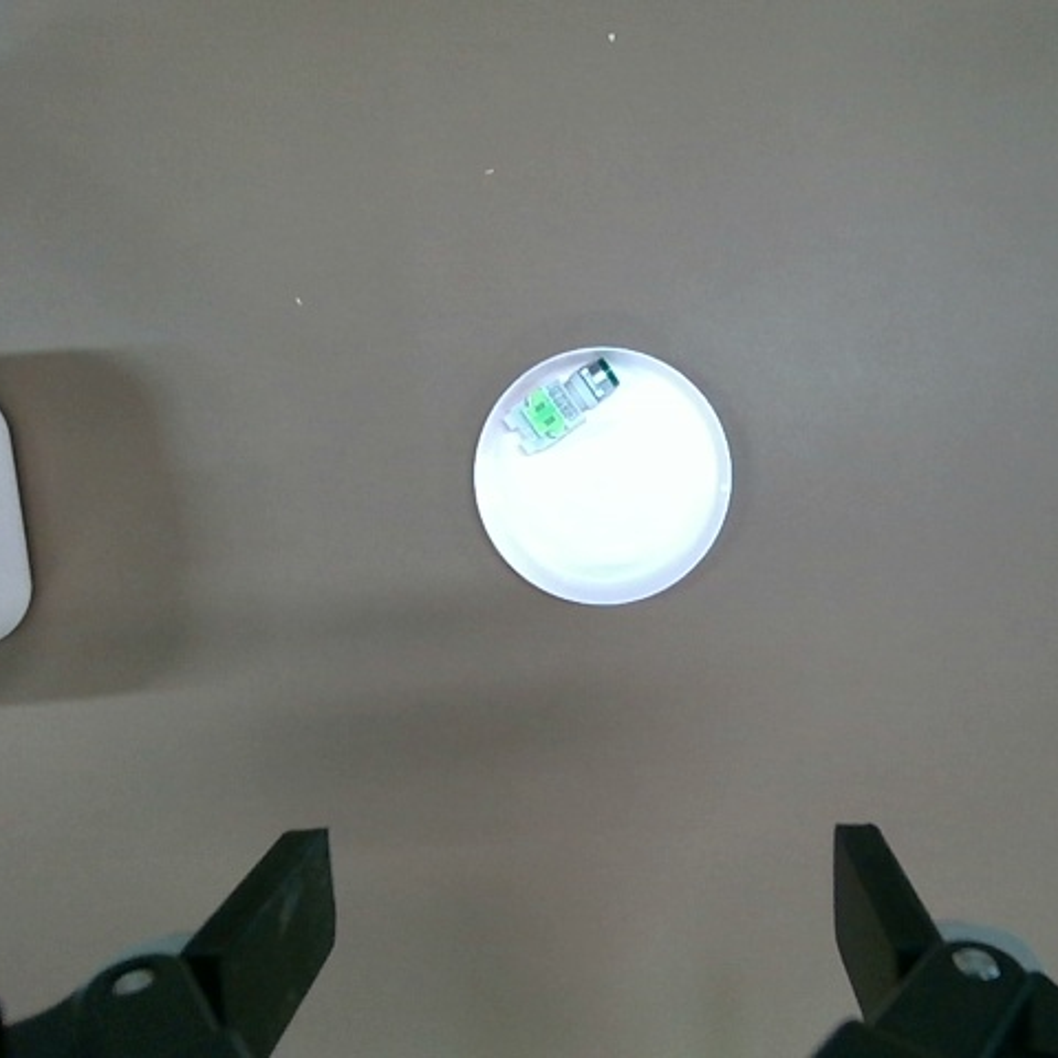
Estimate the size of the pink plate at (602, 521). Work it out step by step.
Real span ≈ 18.6 cm
Edges: (472, 477), (732, 477)
Span in pixels = 732 − 472 = 260 px
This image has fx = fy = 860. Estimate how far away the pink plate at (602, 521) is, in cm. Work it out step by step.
Distance = focal length × real span / span in pixels = 860 × 18.6 / 260 = 61.5 cm
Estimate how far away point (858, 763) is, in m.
0.65
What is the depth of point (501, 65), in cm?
60.2
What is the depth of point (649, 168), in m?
0.61
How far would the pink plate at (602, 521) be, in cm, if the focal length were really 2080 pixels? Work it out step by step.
Distance = focal length × real span / span in pixels = 2080 × 18.6 / 260 = 148.8 cm
